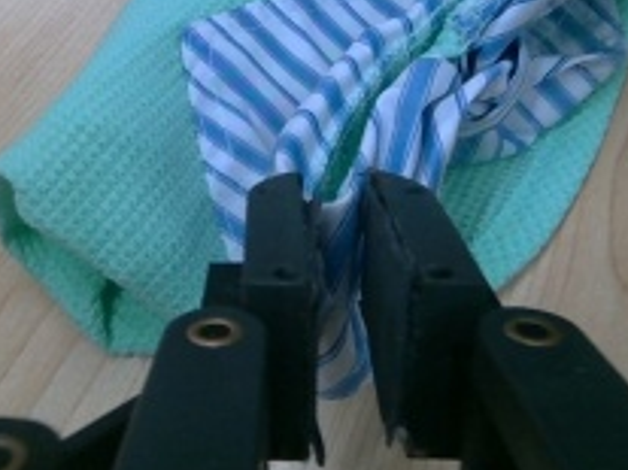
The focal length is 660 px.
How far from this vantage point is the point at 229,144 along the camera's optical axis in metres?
0.142

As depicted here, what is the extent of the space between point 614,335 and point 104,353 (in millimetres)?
113

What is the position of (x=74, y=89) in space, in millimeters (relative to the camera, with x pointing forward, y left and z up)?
(146, 55, 34)

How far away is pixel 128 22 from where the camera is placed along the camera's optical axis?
16.1 cm

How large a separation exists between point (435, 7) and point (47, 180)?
93 mm

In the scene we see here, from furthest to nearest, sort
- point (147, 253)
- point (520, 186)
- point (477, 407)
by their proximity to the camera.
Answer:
point (520, 186) > point (147, 253) > point (477, 407)

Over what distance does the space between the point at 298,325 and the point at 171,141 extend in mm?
80

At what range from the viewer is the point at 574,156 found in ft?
0.534

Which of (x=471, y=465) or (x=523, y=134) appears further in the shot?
(x=523, y=134)

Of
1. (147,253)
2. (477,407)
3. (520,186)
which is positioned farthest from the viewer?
(520,186)

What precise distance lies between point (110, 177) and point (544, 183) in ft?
0.330

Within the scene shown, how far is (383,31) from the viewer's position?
0.142 metres

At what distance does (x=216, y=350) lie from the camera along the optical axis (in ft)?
0.222

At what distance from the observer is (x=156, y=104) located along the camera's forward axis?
0.478ft

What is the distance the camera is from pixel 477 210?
0.516 feet

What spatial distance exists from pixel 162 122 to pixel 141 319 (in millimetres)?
45

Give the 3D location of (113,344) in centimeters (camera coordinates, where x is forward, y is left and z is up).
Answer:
(14.9, 4.6, -2.5)

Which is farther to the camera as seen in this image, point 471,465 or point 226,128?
point 226,128

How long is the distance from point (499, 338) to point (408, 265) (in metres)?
0.014

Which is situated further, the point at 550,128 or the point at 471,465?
the point at 550,128

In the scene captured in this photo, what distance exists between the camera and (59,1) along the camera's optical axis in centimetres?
19.4

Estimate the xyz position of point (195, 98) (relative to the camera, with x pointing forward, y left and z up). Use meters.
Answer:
(0.149, 0.027, 0.032)

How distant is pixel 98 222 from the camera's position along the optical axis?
0.137 m
